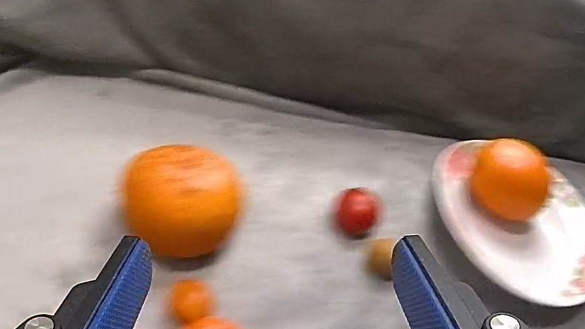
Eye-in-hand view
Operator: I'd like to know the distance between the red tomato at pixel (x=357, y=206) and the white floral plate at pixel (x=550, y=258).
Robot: 190 millimeters
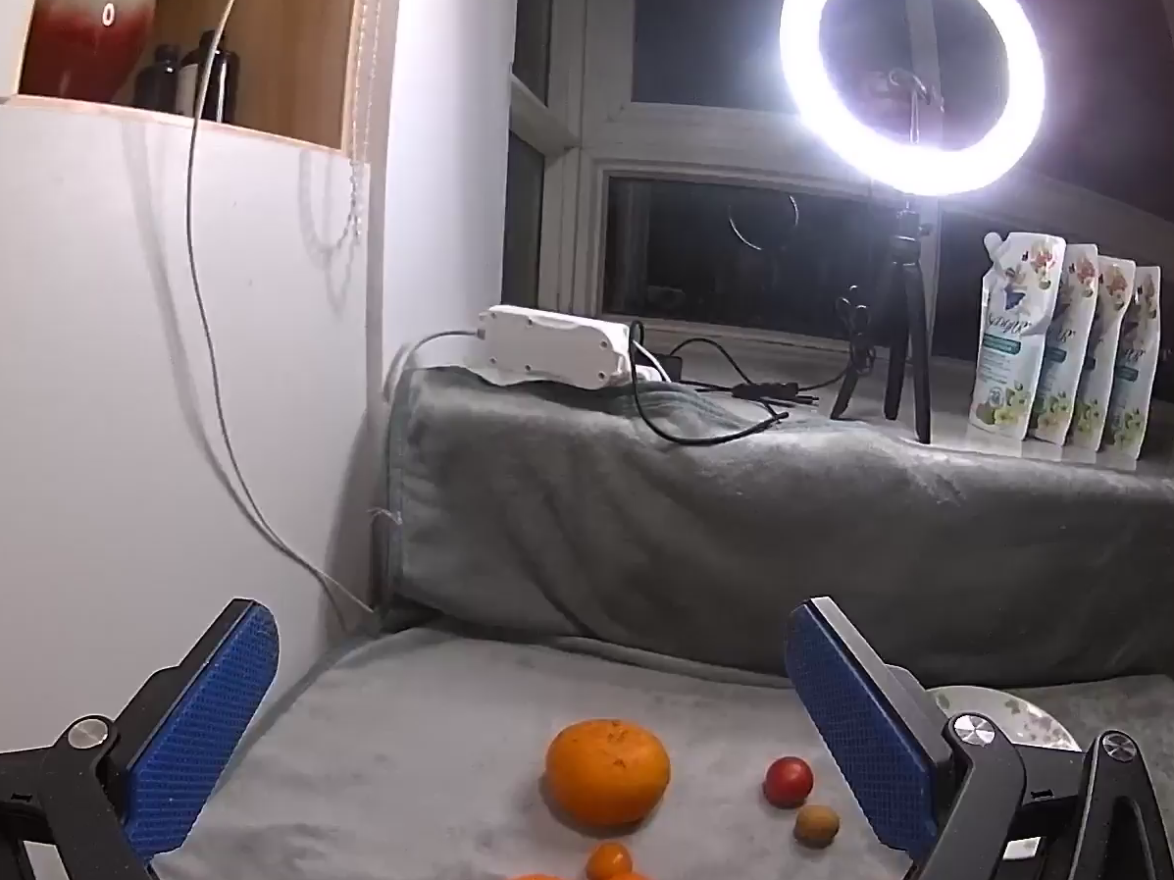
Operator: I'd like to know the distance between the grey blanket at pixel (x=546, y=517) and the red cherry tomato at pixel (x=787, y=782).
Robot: 268 millimeters
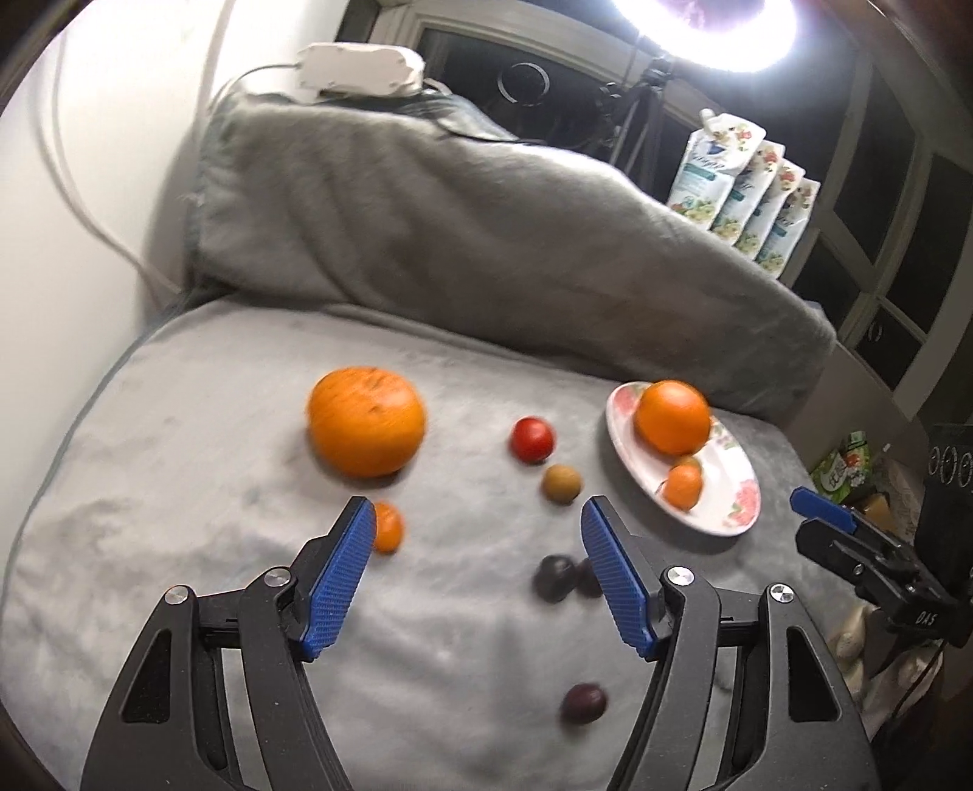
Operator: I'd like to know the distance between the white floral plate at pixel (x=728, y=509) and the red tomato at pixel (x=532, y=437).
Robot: 198 millimeters
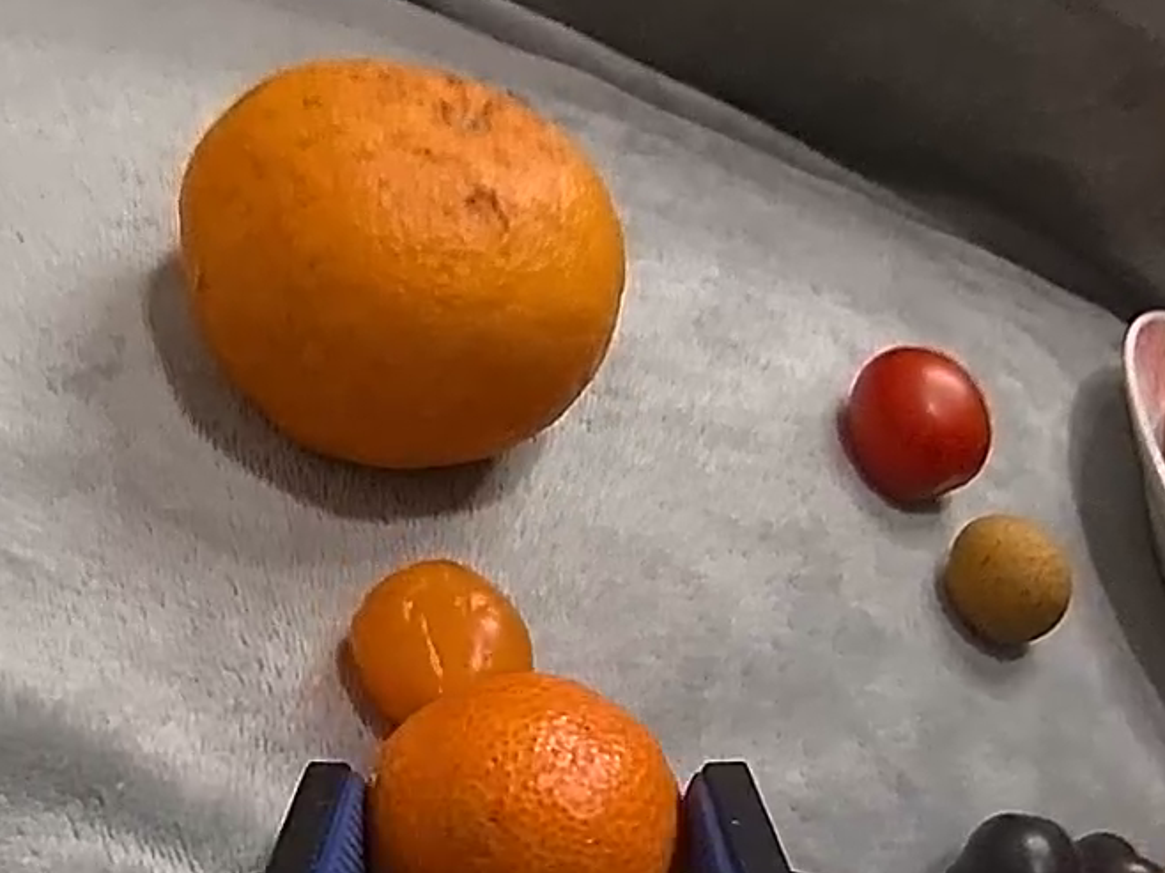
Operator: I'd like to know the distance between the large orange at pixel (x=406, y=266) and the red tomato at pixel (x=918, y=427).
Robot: 122 millimeters
